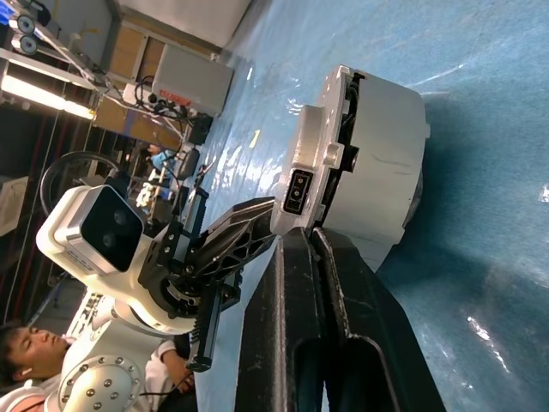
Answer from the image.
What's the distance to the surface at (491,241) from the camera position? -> 0.101 m.
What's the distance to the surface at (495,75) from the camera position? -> 0.114 m.
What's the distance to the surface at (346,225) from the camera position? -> 0.103 m.
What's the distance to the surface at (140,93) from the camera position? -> 1.006 m.
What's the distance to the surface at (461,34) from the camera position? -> 0.135 m.
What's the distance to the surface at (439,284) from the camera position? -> 0.115 m.
